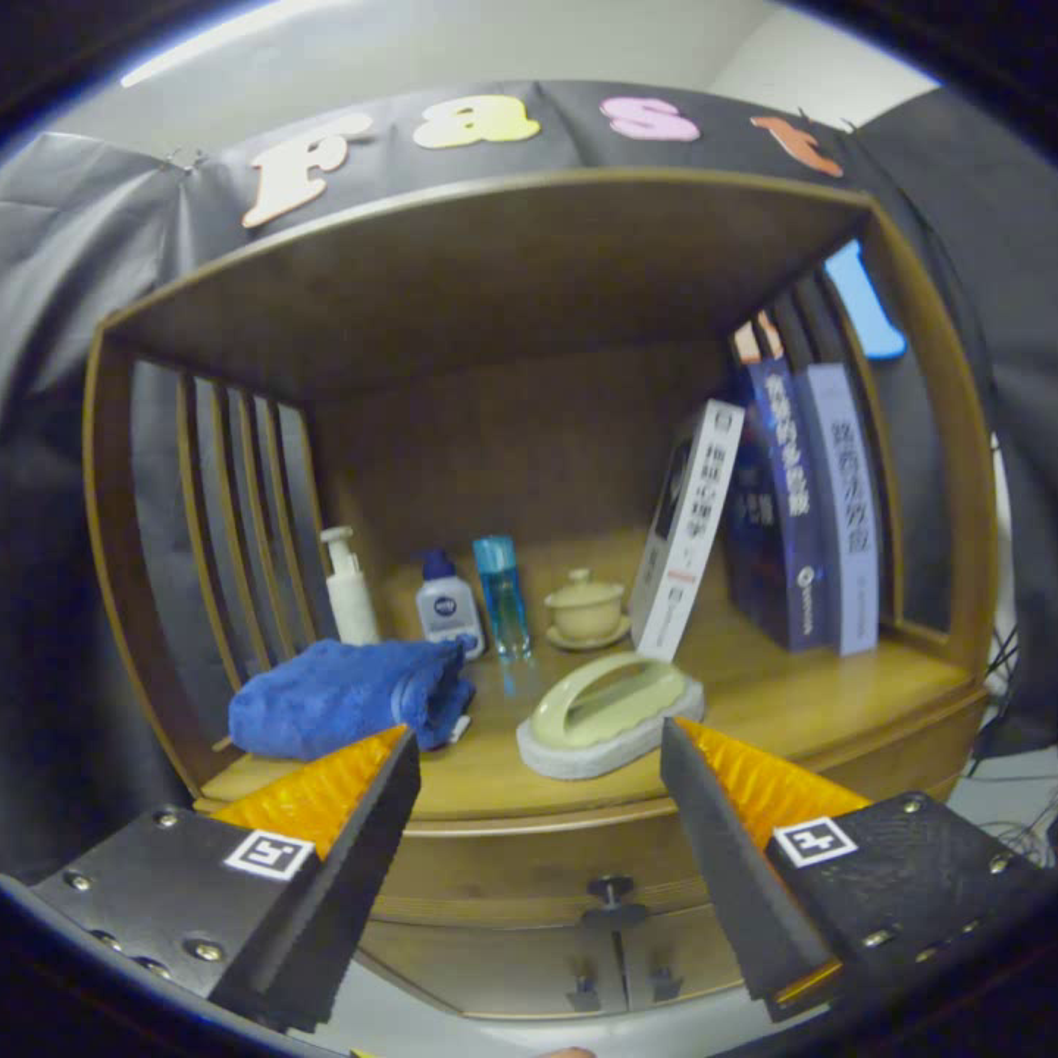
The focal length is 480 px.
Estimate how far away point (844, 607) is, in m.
0.311
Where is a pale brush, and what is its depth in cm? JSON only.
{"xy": [612, 711], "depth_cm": 26.8}
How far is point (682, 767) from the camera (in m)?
0.120
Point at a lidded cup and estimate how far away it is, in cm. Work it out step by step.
Position in the image: (587, 607)
Edges: (549, 612), (623, 608)
Size in the image = sqrt((623 - 549)^2 + (612 - 608)^2) = 74 px
Actual size ≈ 7.2 cm
Depth = focal length * actual size / size in the image = 480 * 7.2 / 74 = 46.7 cm
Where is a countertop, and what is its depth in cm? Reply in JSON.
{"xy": [822, 691], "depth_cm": 27.3}
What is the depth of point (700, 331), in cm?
48.2
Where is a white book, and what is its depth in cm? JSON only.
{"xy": [686, 529], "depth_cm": 37.9}
